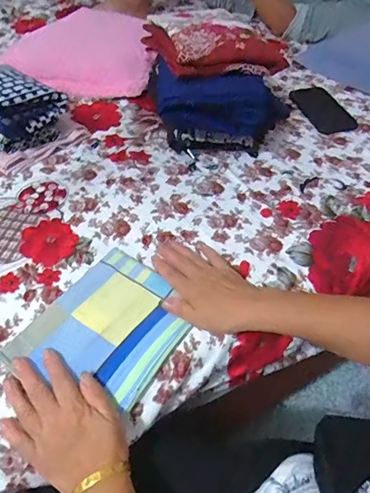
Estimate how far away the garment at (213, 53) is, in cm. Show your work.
Edge pixels: (146, 48), (285, 48)
Real span ≈ 23.2 cm
Apparent span = 285 − 146 = 139 px
Focal length ≈ 380 px
Distance = focal length × real span ÷ apparent span = 380 × 23.2 ÷ 139 = 63.4 cm
